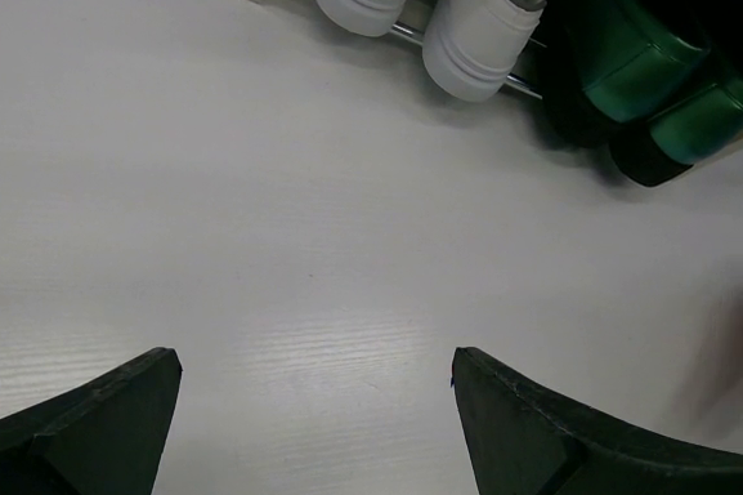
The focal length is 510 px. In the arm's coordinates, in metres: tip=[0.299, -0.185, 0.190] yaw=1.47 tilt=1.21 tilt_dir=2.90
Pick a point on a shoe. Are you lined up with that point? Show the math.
Shoe: at (480, 25)
Where the gripper would land if lowered straight down: (221, 407)
Error right in the image ≈ 0.144 m
Error up in the image ≈ 0.252 m
Image right, in the arm's axes = (cos(yaw), sin(yaw)) = (cos(1.47), sin(1.47)) = (0.101, 0.995)
Image up, in the arm's axes = (-sin(yaw), cos(yaw)) = (-0.995, 0.101)
Move = error right · image right + error up · image up = 0.144 · (0.101, 0.995) + 0.252 · (-0.995, 0.101) = (-0.236, 0.169) m
Target = tip + move = (0.299, -0.185) + (-0.236, 0.169) = (0.063, -0.016) m
Distance to move = √((-0.236)² + 0.169²) = 0.290 m
Lined up (within 0.02 m)? 0.290 ≥ 0.02, so no
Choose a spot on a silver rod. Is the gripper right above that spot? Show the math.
Silver rod: at (401, 30)
Where the gripper would land if lowered straight down: (221, 407)
Error right in the image ≈ 0.114 m
Error up in the image ≈ 0.288 m
Image right, in the arm's axes = (cos(yaw), sin(yaw)) = (cos(1.47), sin(1.47)) = (0.101, 0.995)
Image up, in the arm's axes = (-sin(yaw), cos(yaw)) = (-0.995, 0.101)
Move = error right · image right + error up · image up = 0.114 · (0.101, 0.995) + 0.288 · (-0.995, 0.101) = (-0.275, 0.143) m
Target = tip + move = (0.299, -0.185) + (-0.275, 0.143) = (0.024, -0.042) m
Distance to move = √((-0.275)² + 0.143²) = 0.310 m
Lined up (within 0.02 m)? 0.310 ≥ 0.02, so no
